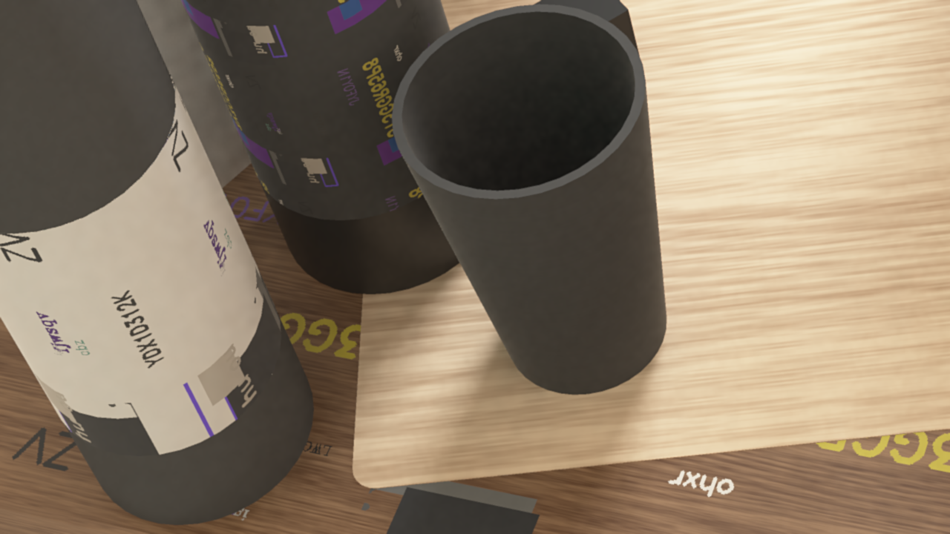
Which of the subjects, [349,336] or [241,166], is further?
[241,166]

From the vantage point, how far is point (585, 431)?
80.4 centimetres

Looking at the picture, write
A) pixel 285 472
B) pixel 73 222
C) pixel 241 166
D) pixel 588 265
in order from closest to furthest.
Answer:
pixel 73 222, pixel 588 265, pixel 285 472, pixel 241 166

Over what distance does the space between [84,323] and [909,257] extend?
10.51 inches

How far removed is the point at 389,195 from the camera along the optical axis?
0.820 meters

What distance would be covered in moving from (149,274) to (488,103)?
12.5 centimetres

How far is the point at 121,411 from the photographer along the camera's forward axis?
767 millimetres

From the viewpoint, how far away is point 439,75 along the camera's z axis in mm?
768

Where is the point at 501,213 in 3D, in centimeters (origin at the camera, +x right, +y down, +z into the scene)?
(0.8, -1.5, 72.7)

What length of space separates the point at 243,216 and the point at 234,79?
0.114 m

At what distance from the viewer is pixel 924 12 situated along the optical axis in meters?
0.883

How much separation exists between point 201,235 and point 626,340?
0.142m

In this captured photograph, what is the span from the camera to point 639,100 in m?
0.733

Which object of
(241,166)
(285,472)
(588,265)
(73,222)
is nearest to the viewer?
(73,222)

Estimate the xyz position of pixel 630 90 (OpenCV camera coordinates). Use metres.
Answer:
(0.046, -0.052, 0.757)

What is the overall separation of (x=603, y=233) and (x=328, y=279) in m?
0.143

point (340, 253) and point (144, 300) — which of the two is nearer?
point (144, 300)

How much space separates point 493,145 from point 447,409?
3.48 inches

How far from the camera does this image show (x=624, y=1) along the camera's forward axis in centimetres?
91.7

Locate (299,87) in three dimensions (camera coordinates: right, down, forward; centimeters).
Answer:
(-5.3, -5.5, 77.7)

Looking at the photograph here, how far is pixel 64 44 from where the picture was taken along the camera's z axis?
66.9 cm

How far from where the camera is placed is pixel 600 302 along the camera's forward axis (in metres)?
0.772
